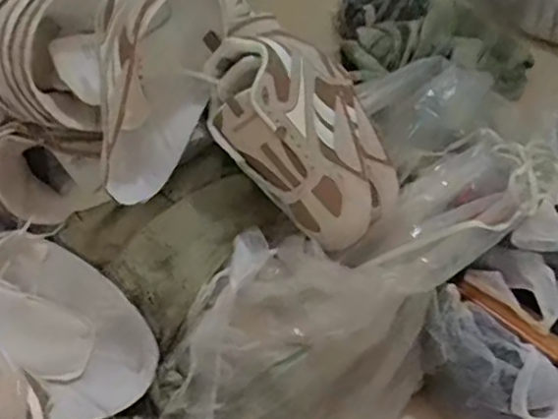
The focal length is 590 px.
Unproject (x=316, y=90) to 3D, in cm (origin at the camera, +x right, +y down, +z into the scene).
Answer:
(4.3, -13.3, 65.9)

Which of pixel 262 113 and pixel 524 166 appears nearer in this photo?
pixel 262 113

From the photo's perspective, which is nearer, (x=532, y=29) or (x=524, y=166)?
(x=524, y=166)

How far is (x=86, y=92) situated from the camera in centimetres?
65.8

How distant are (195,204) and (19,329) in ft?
0.800

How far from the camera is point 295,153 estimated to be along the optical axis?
0.660 m

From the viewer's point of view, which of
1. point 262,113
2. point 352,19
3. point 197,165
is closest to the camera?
point 262,113

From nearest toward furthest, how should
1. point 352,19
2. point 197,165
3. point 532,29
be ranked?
point 197,165
point 352,19
point 532,29

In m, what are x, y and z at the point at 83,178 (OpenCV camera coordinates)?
(-0.250, -0.040, 0.751)

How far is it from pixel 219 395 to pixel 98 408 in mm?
139

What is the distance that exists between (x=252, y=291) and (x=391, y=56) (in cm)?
58.6

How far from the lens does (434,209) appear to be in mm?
741

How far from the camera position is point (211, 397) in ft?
2.110

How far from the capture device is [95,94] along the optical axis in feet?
2.164

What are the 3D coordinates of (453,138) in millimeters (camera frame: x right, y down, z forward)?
(268, -110, 902)

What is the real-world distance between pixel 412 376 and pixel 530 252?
0.725ft

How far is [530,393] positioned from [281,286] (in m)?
0.307

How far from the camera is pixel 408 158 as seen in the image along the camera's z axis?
0.856 m

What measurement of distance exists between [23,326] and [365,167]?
1.426 feet

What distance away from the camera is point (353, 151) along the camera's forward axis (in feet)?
2.265

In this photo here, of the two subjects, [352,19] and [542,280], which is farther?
[352,19]

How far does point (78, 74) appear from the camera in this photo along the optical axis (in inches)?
26.15

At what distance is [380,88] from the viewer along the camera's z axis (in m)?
0.869
